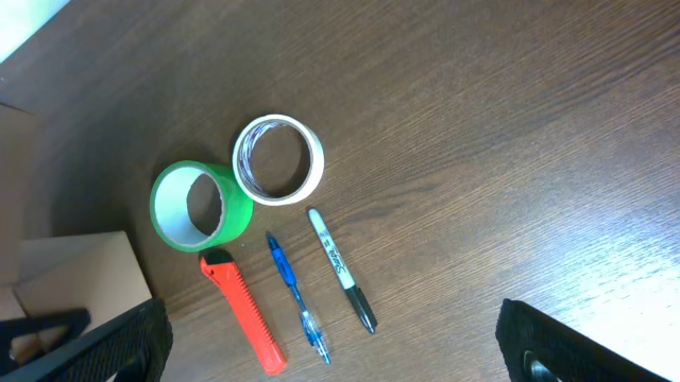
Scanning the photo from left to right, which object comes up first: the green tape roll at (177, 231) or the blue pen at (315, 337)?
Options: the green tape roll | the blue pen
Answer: the green tape roll
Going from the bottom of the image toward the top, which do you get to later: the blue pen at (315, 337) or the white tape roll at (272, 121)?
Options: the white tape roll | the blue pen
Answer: the white tape roll
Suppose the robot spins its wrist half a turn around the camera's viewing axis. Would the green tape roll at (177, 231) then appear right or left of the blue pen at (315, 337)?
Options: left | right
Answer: right
